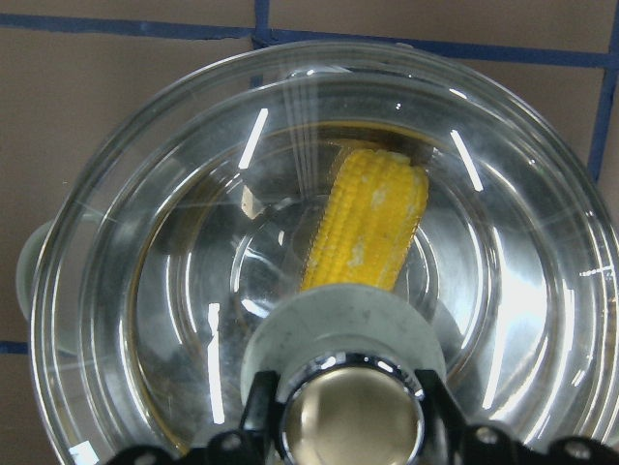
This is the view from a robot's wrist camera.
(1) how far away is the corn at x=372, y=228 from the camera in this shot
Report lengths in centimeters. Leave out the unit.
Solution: 22.9
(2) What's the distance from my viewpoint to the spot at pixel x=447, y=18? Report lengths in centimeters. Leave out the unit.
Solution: 29.8
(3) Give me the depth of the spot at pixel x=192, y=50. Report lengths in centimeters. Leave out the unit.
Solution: 30.2
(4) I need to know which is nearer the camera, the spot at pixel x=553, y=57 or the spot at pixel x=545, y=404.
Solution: spot at pixel x=545, y=404
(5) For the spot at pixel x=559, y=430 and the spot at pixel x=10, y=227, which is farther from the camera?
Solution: spot at pixel x=10, y=227
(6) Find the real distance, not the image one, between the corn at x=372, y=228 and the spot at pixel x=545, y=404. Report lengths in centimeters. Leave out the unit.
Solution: 11.7
